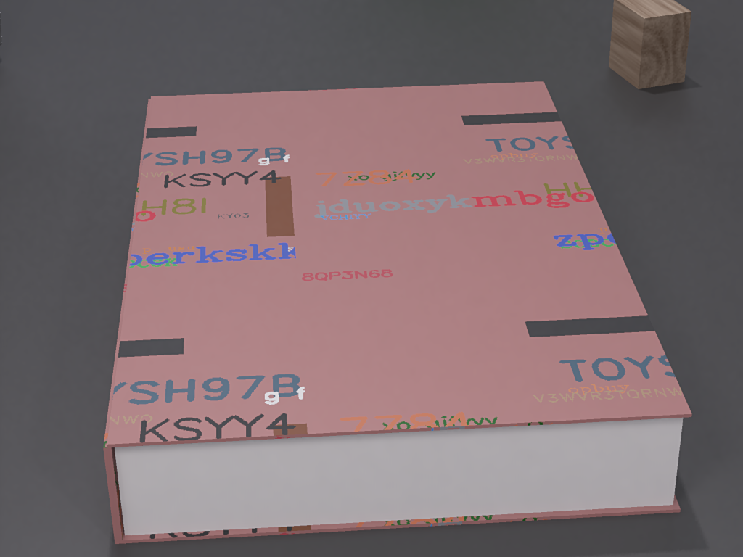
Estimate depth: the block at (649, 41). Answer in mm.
635
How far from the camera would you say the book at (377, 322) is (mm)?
424
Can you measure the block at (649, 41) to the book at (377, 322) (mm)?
266
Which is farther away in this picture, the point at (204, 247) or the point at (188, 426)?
point at (204, 247)
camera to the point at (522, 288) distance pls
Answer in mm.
439
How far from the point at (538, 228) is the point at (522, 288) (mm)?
38
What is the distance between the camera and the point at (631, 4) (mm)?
643
